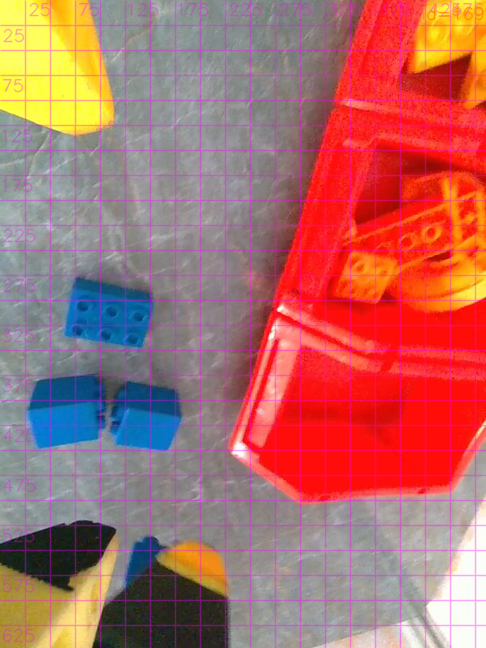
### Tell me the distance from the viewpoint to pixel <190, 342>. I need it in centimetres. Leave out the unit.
28.6

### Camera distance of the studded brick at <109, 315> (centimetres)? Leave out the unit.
23.8

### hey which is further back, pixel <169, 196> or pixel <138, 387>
pixel <138, 387>

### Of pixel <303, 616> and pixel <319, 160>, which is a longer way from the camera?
pixel <303, 616>

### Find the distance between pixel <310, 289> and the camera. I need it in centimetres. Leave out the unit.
24.2

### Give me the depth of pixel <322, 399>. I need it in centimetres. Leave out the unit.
34.2

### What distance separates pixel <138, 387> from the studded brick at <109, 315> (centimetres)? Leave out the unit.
6.9

